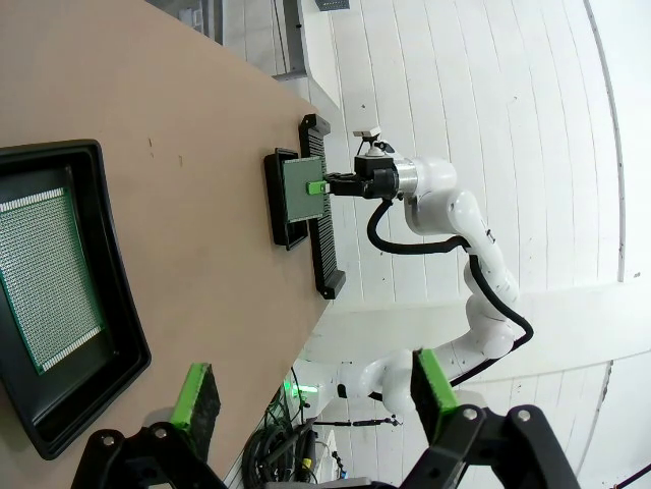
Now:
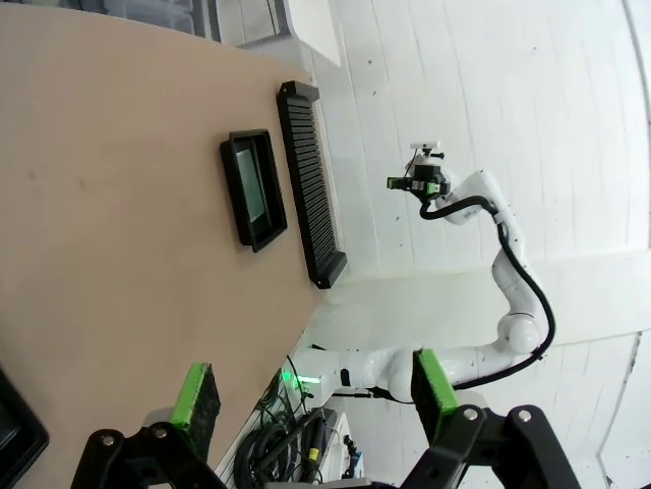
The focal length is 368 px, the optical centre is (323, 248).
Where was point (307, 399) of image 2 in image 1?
[304, 409]
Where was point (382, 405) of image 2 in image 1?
[361, 434]
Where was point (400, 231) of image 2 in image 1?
[383, 266]
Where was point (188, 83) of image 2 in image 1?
[247, 102]
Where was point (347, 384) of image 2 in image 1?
[343, 395]
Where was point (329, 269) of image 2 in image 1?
[333, 283]
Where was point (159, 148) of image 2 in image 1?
[228, 149]
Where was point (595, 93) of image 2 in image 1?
[569, 139]
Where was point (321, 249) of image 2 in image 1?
[327, 264]
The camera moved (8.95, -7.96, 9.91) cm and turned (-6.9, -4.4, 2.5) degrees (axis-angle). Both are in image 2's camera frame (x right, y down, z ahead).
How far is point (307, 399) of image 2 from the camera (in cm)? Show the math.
In image 1: (304, 409)
Lens distortion: too large to triangulate
Depth ~ 103.2 cm
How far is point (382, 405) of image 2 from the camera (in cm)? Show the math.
In image 1: (361, 434)
Lens distortion: too large to triangulate
Depth ~ 237.5 cm
